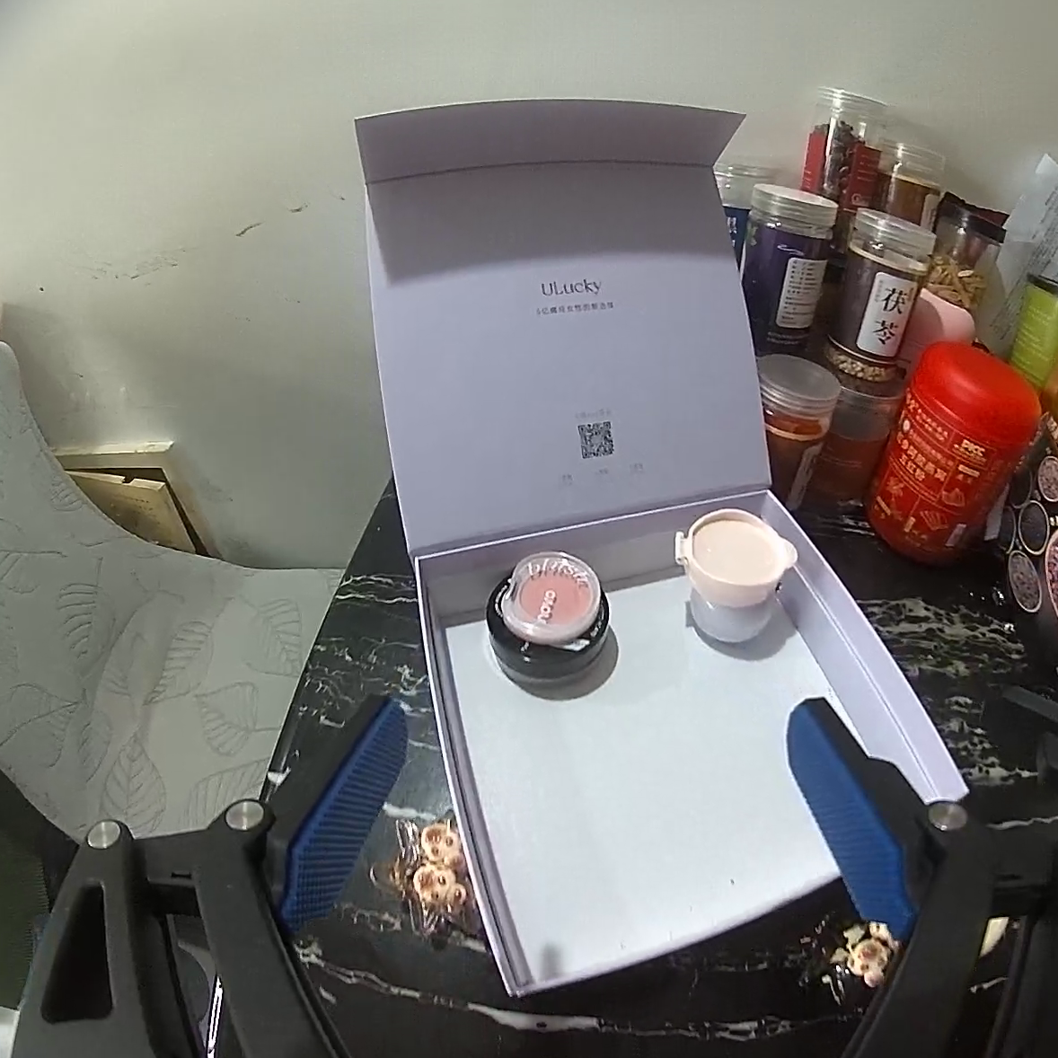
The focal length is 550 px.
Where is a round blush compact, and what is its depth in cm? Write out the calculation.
Position in the image: (550, 608)
Edges: (538, 553), (557, 683)
Span in the image = √((557 - 538)² + (683 - 553)²) = 131 px
Actual span ≈ 7.2 cm
Depth = focal length × actual span / span in the image = 550 × 7.2 / 131 = 30.2 cm
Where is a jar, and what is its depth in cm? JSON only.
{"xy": [968, 418], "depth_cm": 29.1}
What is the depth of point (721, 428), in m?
0.322
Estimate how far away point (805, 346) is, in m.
0.353
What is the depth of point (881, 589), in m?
0.361
